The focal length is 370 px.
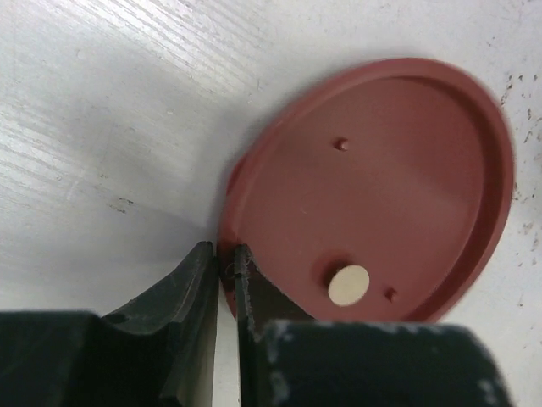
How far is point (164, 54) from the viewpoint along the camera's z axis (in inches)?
4.76

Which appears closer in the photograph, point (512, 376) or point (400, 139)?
point (400, 139)

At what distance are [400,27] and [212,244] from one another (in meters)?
0.115

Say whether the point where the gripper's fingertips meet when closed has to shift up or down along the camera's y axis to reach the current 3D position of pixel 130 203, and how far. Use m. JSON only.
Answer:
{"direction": "up", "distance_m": 0.019}

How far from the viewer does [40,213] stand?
12.2cm

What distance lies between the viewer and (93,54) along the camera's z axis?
0.370 feet

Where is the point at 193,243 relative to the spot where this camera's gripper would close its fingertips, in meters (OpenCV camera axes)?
(-0.013, -0.002, 0.001)

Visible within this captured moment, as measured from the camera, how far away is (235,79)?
0.436 ft

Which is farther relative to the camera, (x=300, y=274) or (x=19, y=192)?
(x=300, y=274)

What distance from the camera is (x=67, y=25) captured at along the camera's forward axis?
108 mm

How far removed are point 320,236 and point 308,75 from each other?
0.215 feet

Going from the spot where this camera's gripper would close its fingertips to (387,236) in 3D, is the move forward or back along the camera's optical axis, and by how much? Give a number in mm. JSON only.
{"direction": "forward", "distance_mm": 25}

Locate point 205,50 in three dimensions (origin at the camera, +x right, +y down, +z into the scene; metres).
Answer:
(-0.023, -0.053, 0.126)

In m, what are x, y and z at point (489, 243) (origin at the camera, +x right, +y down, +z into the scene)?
(0.109, 0.020, 0.192)

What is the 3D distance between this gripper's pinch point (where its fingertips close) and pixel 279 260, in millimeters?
24

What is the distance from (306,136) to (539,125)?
0.453 feet

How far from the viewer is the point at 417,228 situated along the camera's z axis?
0.179m

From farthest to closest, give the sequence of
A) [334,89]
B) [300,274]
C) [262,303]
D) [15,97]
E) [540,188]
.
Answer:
[540,188] > [300,274] > [334,89] > [15,97] > [262,303]

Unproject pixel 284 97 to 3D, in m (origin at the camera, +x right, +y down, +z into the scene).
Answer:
(0.005, -0.040, 0.142)

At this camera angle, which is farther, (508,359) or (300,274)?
(508,359)

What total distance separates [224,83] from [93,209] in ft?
0.218

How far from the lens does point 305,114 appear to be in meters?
0.137

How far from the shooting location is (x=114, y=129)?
123mm

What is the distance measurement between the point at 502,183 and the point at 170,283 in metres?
0.163

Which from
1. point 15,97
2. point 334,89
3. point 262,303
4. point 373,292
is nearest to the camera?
point 262,303

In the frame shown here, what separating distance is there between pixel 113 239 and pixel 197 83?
66mm

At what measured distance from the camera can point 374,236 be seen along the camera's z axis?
170mm
